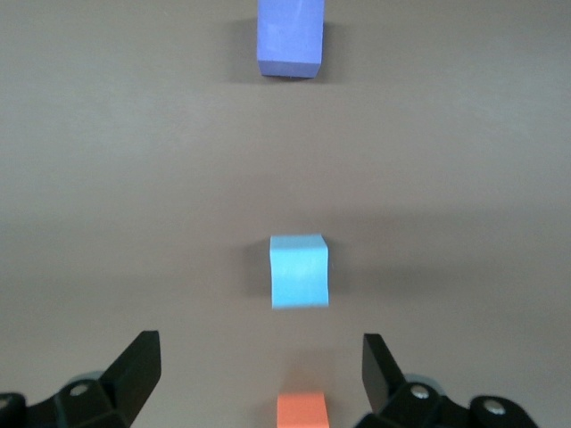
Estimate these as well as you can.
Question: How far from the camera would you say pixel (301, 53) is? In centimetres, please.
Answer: 32.0

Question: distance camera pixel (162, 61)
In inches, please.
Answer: 14.7

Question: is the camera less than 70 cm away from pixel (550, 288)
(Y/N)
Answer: Y.

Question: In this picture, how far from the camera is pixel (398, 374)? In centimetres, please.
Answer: 11.7

